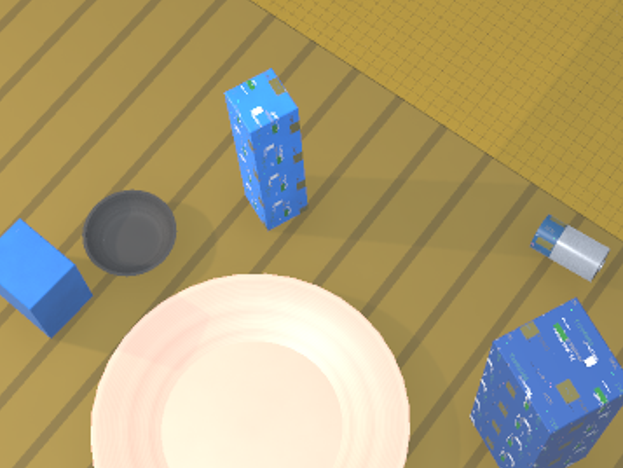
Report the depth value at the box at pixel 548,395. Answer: 83.4 cm
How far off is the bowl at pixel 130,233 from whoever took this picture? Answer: 111.3 cm
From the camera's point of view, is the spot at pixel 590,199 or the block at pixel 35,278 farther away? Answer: the spot at pixel 590,199
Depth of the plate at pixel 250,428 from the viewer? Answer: 103.8 cm
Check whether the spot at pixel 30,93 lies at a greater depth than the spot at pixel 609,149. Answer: no
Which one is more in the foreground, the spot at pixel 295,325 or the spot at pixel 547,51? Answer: the spot at pixel 295,325
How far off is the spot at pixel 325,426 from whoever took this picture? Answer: 103.6 cm
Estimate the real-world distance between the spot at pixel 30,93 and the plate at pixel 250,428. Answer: 38.4 cm
